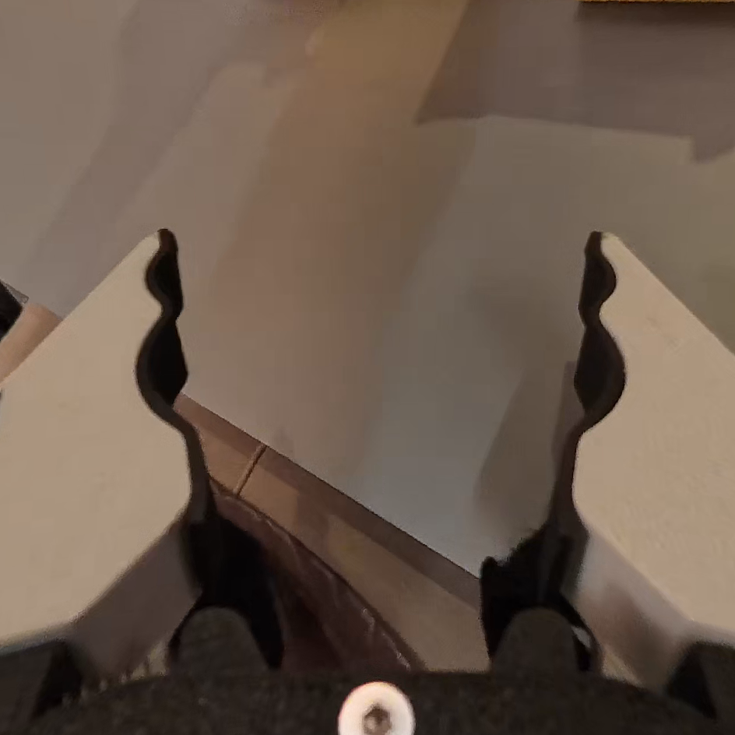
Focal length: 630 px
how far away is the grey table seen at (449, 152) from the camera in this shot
9.2 inches
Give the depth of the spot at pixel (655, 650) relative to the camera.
2.6 inches
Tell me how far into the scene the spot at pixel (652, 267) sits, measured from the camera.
7.4 inches
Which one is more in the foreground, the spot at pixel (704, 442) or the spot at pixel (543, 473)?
the spot at pixel (704, 442)
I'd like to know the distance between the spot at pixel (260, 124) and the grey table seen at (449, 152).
4.2 inches
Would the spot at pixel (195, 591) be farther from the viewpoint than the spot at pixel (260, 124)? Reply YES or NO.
NO
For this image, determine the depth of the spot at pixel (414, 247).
9.2 inches
